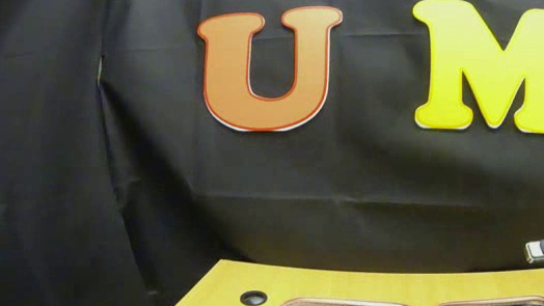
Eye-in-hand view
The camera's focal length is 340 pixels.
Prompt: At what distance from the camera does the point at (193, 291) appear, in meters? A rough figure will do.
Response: 0.56

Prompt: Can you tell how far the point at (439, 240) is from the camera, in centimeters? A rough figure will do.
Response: 57

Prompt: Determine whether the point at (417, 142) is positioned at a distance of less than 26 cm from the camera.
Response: no

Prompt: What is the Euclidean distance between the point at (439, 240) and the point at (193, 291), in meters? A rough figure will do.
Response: 0.50

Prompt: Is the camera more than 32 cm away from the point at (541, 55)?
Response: yes

